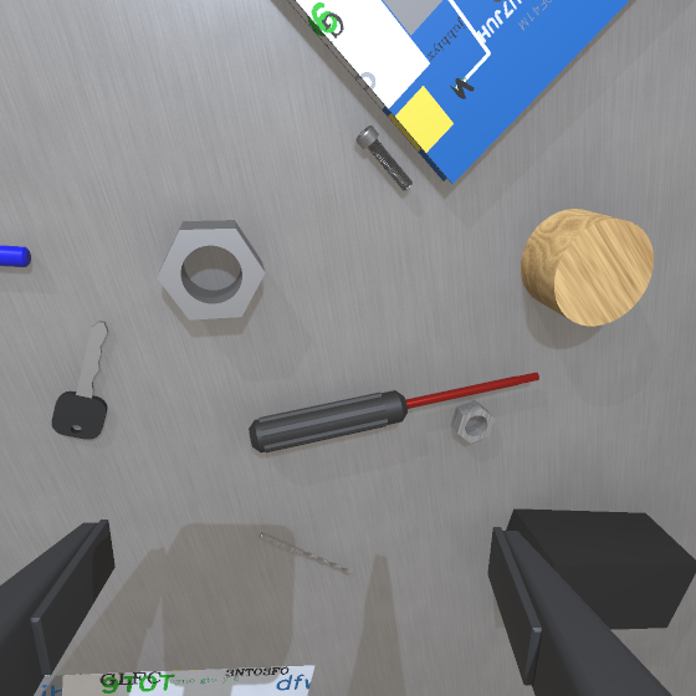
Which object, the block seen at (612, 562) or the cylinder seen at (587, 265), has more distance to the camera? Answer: The block.
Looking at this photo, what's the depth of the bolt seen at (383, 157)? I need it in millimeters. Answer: Approx. 200 mm.
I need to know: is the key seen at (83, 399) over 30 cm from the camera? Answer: No.
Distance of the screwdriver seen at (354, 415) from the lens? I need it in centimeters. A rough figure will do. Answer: Approx. 23 cm.
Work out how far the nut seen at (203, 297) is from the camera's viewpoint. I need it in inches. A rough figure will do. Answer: Approx. 8 in.
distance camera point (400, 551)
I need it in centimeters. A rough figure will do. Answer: Approx. 28 cm.
